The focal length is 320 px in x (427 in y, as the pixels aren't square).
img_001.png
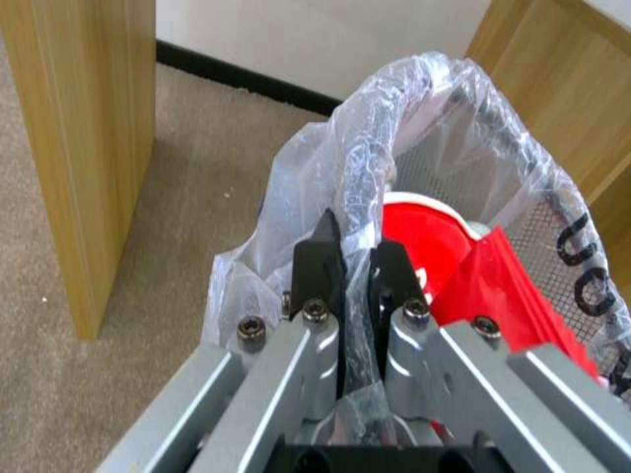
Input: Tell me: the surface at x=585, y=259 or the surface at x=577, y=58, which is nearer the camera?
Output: surface at x=585, y=259
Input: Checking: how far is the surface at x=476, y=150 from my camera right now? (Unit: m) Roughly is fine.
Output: 0.19
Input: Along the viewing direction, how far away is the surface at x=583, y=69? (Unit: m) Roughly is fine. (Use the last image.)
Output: 0.46
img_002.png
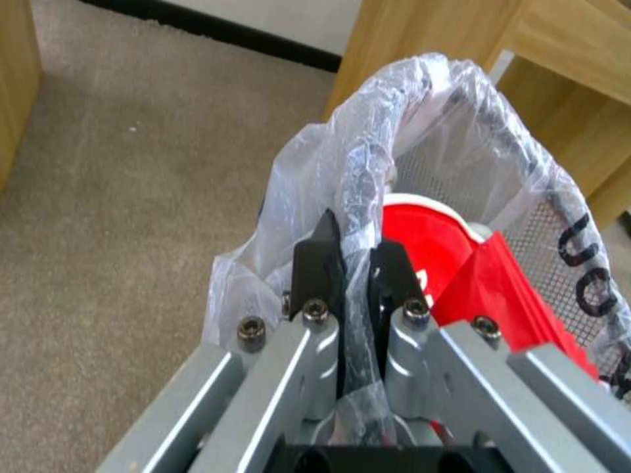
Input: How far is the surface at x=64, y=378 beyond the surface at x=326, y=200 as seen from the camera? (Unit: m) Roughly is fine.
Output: 0.26
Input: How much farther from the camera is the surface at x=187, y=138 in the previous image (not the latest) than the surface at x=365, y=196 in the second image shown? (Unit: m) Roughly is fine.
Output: 0.62
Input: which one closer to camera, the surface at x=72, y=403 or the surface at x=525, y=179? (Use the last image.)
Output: surface at x=525, y=179
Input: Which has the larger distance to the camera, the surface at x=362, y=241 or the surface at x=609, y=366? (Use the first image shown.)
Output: surface at x=609, y=366
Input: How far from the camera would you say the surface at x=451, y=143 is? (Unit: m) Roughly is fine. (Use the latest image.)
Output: 0.20
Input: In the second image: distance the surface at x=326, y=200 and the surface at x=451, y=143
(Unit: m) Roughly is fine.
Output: 0.10
